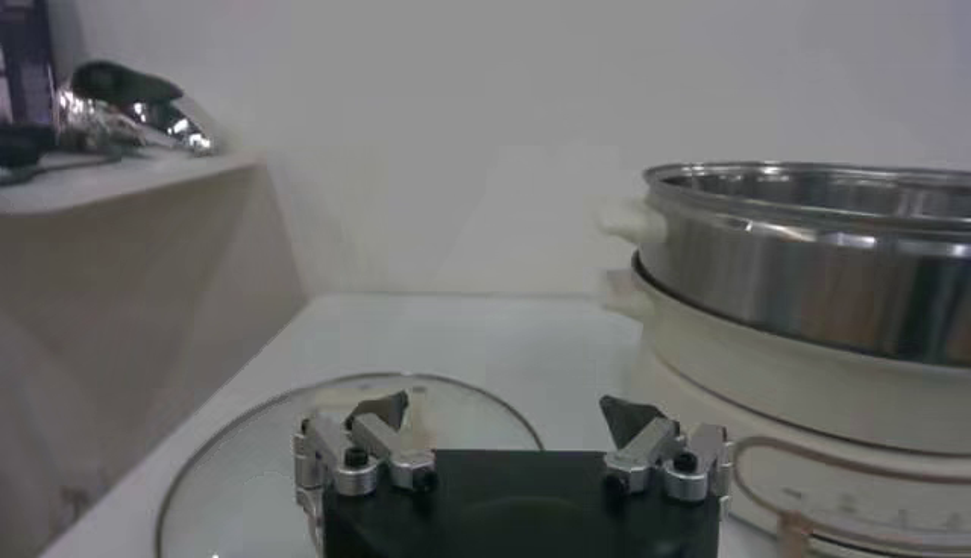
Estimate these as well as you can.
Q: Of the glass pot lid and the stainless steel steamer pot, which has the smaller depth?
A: The stainless steel steamer pot.
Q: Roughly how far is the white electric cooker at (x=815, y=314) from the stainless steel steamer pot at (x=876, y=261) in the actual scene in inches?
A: 1.5 inches.
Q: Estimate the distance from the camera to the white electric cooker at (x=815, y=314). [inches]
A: 10.4 inches.
